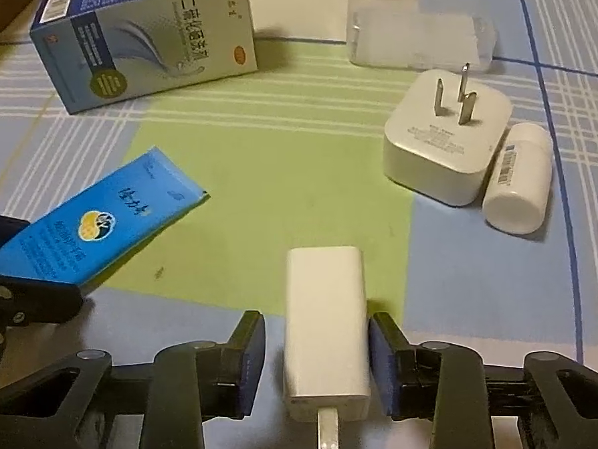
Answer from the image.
[request] Sorting the image centre and the white plug adapter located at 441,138 by x descending, which comes first, the object or the centre? Answer in JSON.
[reply] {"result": "the object"}
[request] Would a photo of the white bottle located at 516,198 taken from the same distance as one of the spray box located at 151,29 show it smaller? Answer in JSON.
[reply] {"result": "yes"}
[request] For the quickest grab of the white plug adapter, should the gripper parked at the left or right edge of the picture be used? Answer in JSON.
[reply] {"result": "right"}
[request] Suppose two copies of the white bottle located at 516,198 slid sideways at the same speed in opposite directions. Which way, right or left, is the one that exits the photo first going? Answer in JSON.
[reply] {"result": "right"}
[request] At the same range, which of the white bottle located at 516,198 or the spray box located at 151,29 would return more points to a depth camera? Answer in JSON.
[reply] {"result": "the spray box"}
